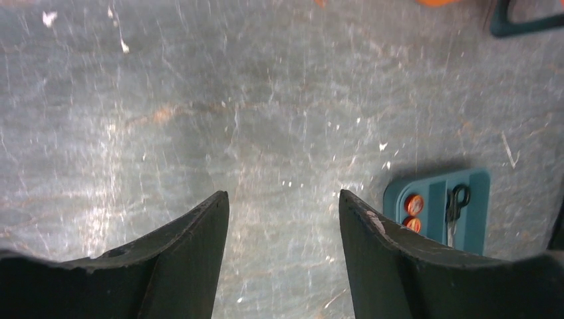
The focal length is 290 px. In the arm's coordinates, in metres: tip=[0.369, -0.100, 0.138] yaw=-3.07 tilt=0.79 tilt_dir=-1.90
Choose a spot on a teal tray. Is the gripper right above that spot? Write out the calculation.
Teal tray: at (469, 232)
Where the gripper would land: (232, 159)
Error right in the image ≈ 0.331 m
Error up in the image ≈ -0.128 m
Image right, in the arm's axes = (cos(yaw), sin(yaw)) = (cos(-3.07), sin(-3.07)) = (-0.997, -0.072)
Image up, in the arm's axes = (-sin(yaw), cos(yaw)) = (0.072, -0.997)
Move = error right × image right + error up × image up = 0.331 × (-0.997, -0.072) + (-0.128) × (0.072, -0.997) = (-0.339, 0.104) m
Goal = tip + move = (0.369, -0.100) + (-0.339, 0.104) = (0.030, 0.004) m
Length of the move = √((-0.339)² + 0.104²) = 0.355 m
Lined up (within 0.02 m)? 0.355 ≥ 0.02, so no
